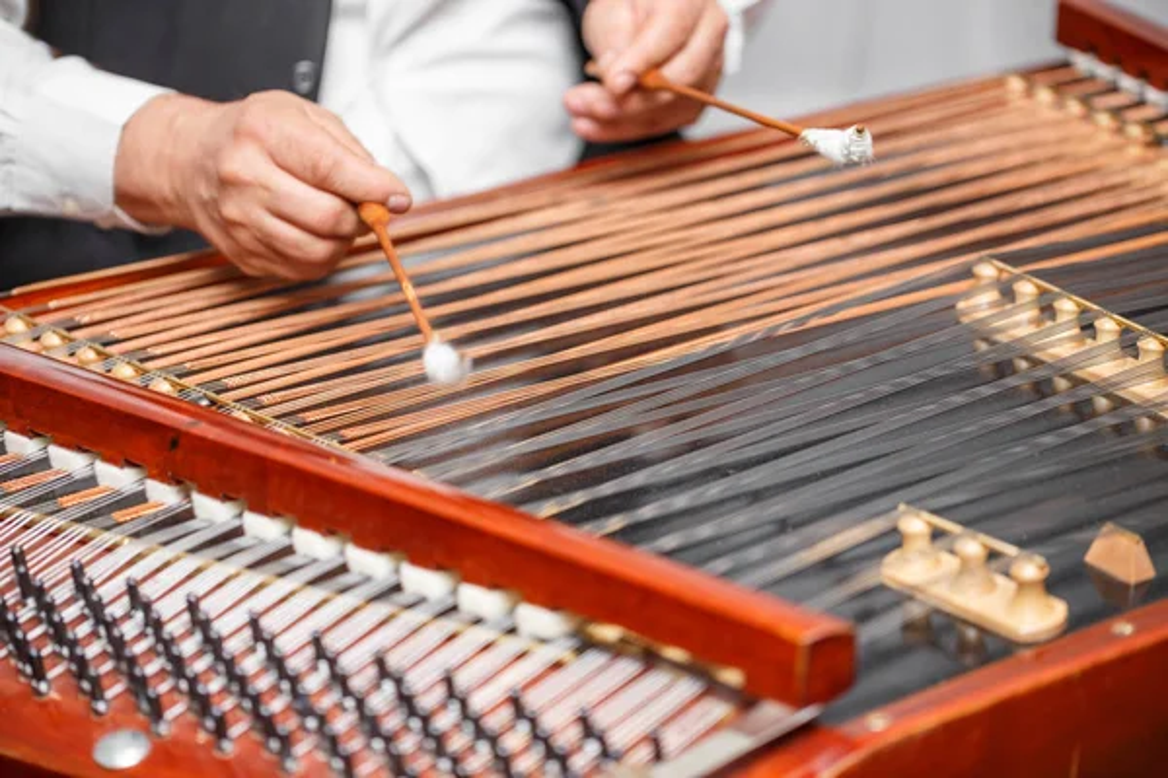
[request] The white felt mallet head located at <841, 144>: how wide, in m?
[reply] 0.02 metres.
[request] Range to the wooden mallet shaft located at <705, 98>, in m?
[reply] 1.75 metres.
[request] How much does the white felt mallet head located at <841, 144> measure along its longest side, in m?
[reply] 0.04 metres.
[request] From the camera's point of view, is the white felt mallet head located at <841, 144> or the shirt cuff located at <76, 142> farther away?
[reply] The shirt cuff.
